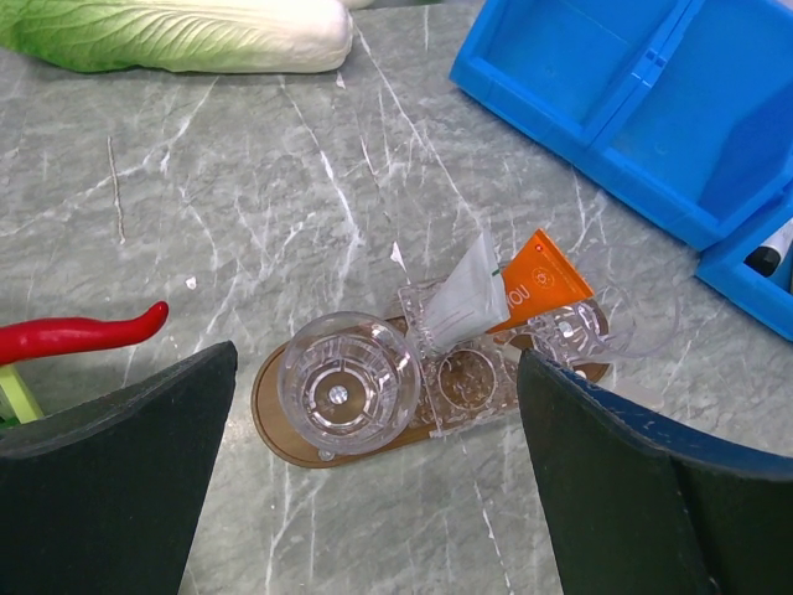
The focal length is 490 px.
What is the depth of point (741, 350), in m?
0.478
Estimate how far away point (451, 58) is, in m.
0.527
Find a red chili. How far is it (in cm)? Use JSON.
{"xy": [45, 337], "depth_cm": 25.8}
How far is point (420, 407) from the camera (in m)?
0.351
